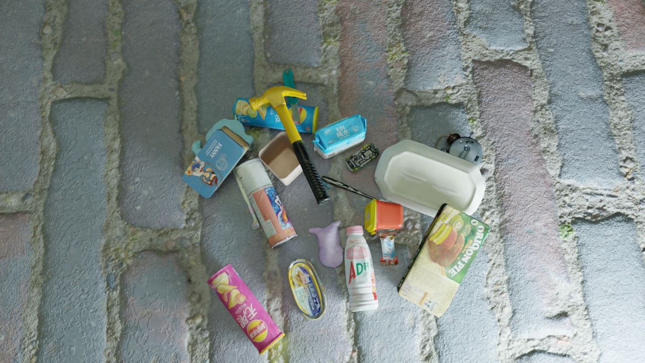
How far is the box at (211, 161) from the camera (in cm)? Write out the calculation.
Opposite edges: (238, 132), (192, 188)
Real span across the view ≈ 17.4 cm
Apparent span = √((238 - 192)² + (188 - 132)²) = 72 px
Focal length ≈ 460 px
Depth = focal length · real span / apparent span = 460 · 17.4 / 72 = 111.2 cm
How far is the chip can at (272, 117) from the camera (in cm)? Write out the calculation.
Opposite edges: (232, 111), (317, 120)
Real span across the view ≈ 21.7 cm
Apparent span = √((317 - 232)² + (120 - 111)²) = 85 px
Depth = focal length · real span / apparent span = 460 · 21.7 / 85 = 117.4 cm
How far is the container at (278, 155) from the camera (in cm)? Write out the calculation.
Opposite edges: (269, 142), (299, 174)
Real span across the view ≈ 10.8 cm
Apparent span = √((299 - 269)² + (174 - 142)²) = 44 px
Depth = focal length · real span / apparent span = 460 · 10.8 / 44 = 112.9 cm
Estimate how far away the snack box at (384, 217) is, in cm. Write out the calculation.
Opposite edges: (364, 216), (403, 216)
Real span across the view ≈ 9.3 cm
Apparent span = 403 - 364 = 39 px
Depth = focal length · real span / apparent span = 460 · 9.3 / 39 = 109.7 cm
